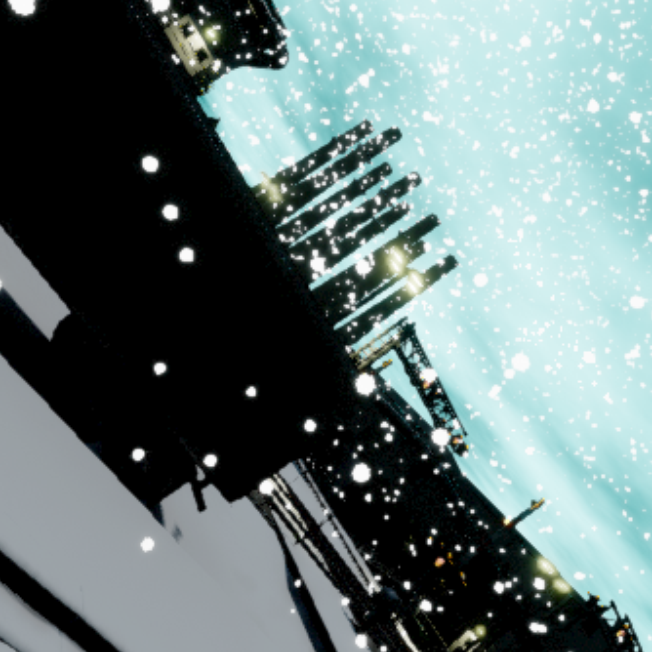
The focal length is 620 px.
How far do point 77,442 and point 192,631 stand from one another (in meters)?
2.56

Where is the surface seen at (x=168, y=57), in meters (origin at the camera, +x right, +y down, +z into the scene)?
(-1.97, -3.38, 7.55)

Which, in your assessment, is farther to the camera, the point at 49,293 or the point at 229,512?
the point at 229,512

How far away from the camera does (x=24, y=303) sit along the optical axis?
35.8ft

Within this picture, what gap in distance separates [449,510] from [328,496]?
10972 millimetres

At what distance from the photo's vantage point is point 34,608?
5.21 m

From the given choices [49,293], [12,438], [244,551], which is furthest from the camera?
[244,551]

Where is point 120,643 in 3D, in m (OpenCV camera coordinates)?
(-1.77, 2.70, 5.69)

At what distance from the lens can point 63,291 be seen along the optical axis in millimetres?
8087

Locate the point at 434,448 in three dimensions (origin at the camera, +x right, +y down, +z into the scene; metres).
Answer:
(8.93, 9.77, 52.56)

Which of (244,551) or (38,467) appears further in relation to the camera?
(244,551)

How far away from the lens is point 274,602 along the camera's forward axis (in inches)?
584

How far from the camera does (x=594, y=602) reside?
28014 mm

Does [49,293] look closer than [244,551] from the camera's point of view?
Yes

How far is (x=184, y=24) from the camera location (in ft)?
116

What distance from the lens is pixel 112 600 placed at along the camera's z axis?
6082 mm

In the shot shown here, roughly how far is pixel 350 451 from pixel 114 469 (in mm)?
49618

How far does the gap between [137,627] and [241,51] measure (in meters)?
36.8

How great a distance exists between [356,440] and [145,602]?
5207 cm

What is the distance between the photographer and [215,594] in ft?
30.2

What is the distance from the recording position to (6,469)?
5.69 m

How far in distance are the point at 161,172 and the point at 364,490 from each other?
47.4 metres

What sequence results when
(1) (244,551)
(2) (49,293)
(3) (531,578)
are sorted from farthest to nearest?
(3) (531,578)
(1) (244,551)
(2) (49,293)
